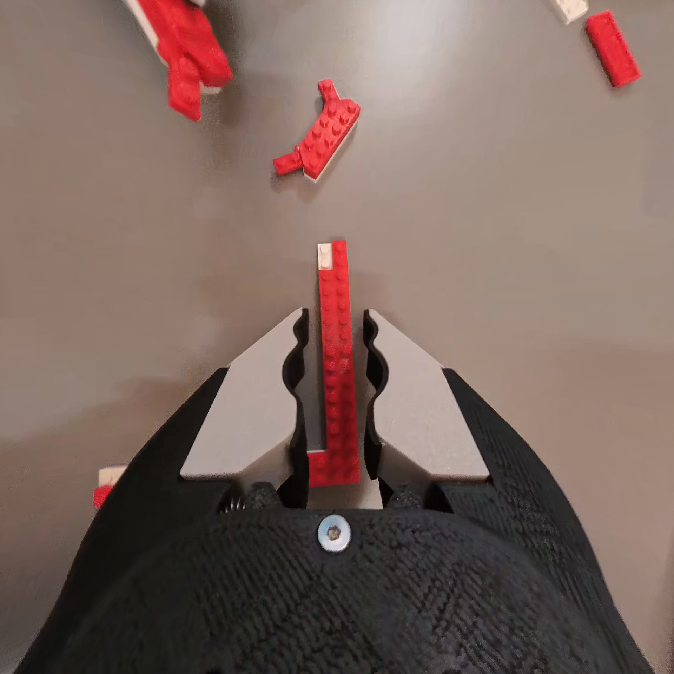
### Compute the depth of the spot at pixel (x=466, y=76) in camera coordinates. [millimetres] Just the number.
177

### Compute the depth of the spot at pixel (x=103, y=226) in camera coordinates. [millimetres] Just the number.
152

### Compute the depth of the spot at pixel (x=454, y=458) in camera coordinates. [millimetres] Just the number.
66

### Compute the depth of the spot at pixel (x=437, y=142) in camera coordinates. [millimetres] Just the number.
172

### Compute the depth of the spot at pixel (x=663, y=243) in camera coordinates. [millimetres] Just the number.
178

### Compute the depth of the spot at pixel (x=621, y=458) in camera coordinates. [millimetres] Just the number.
164

### Now find how far the spot at pixel (x=663, y=243) is from the spot at pixel (x=103, y=226). [millimetres] Just the number.
333

### Please compute the straight-line distance between the spot at pixel (x=442, y=124) and the spot at pixel (x=466, y=76). [millimetres] Just the number.
37

